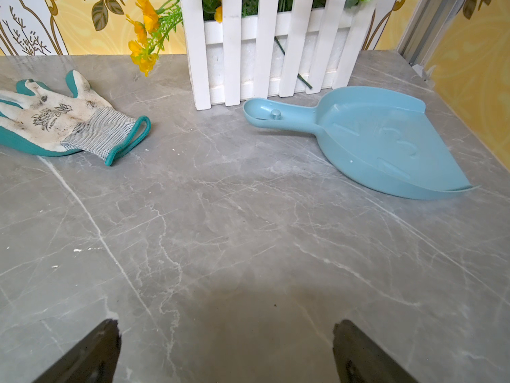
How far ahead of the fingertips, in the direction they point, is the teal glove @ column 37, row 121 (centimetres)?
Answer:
Approximately 20.6cm
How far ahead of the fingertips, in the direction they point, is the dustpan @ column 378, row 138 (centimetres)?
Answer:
Approximately 17.8cm
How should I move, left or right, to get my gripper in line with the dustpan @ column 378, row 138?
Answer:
Right
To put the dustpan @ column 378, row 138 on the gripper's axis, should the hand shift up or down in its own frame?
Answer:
Up
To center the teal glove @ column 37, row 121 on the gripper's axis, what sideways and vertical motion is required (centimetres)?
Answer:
Left by 21.2cm / up by 4.7cm
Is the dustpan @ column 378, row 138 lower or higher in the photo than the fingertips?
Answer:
Higher
